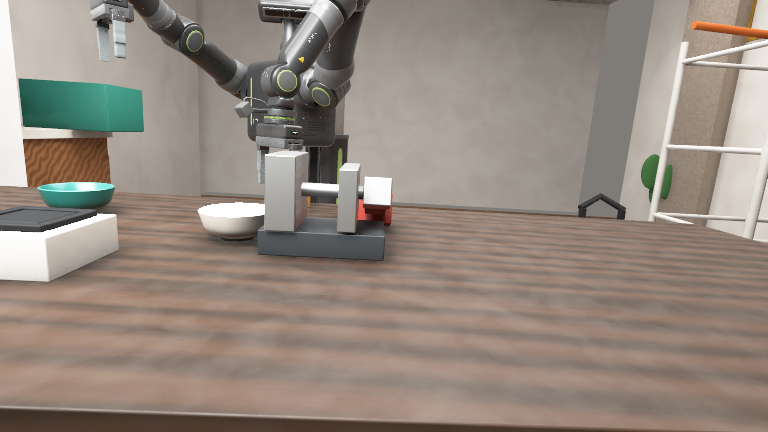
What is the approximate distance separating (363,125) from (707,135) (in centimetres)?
373.2

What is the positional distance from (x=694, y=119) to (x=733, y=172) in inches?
19.08

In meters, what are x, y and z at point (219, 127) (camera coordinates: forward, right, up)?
(5.544, -2.180, 1.173)

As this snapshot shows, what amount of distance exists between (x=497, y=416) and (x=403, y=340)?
0.11 metres

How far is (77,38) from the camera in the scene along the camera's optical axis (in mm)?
2908

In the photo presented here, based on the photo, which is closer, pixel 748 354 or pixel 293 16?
pixel 748 354

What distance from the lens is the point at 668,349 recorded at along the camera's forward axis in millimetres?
366

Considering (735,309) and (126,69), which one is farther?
(126,69)

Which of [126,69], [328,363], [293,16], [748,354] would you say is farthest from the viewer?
[126,69]

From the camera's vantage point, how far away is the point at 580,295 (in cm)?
48.5

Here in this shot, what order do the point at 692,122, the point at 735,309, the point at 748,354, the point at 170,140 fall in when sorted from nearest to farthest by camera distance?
the point at 748,354 < the point at 735,309 < the point at 692,122 < the point at 170,140

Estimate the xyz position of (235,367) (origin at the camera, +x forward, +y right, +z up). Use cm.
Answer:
(29.9, -10.6, -10.8)

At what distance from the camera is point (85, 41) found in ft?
9.81

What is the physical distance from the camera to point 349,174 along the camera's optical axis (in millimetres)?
538

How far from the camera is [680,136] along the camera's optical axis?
125.80 inches

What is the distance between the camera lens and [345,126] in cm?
558.6

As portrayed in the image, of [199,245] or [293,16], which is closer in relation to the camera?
[199,245]

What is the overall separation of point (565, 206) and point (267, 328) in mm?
6133

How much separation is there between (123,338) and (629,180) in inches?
174.79

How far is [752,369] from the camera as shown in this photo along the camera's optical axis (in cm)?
34.1

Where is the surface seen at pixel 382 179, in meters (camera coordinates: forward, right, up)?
(0.584, -0.002, 0.051)

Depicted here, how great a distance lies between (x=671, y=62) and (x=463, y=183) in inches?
108.93

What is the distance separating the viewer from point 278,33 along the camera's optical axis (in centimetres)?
533.6
